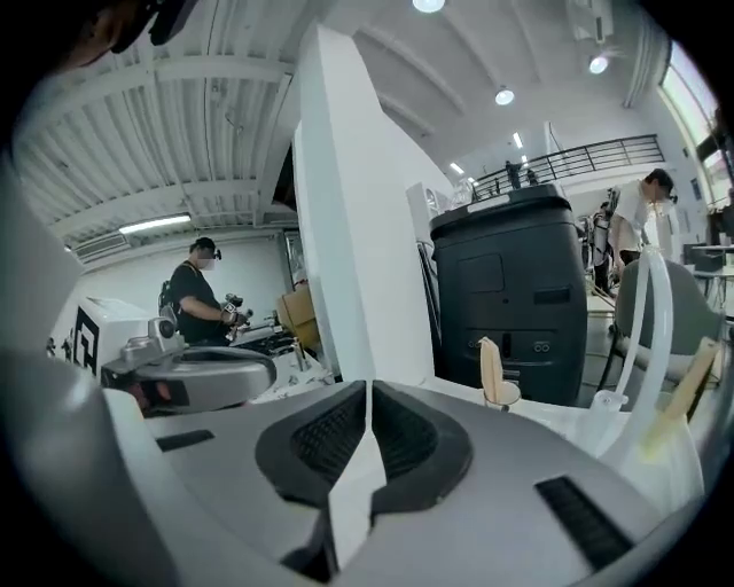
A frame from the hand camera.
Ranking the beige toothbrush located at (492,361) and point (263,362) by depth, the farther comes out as the beige toothbrush located at (492,361).
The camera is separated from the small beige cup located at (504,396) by 263mm.
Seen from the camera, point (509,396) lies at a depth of 255mm.
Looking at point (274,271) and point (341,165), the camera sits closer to point (341,165).
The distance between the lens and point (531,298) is 413mm.
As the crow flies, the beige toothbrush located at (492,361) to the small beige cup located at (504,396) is 84mm.
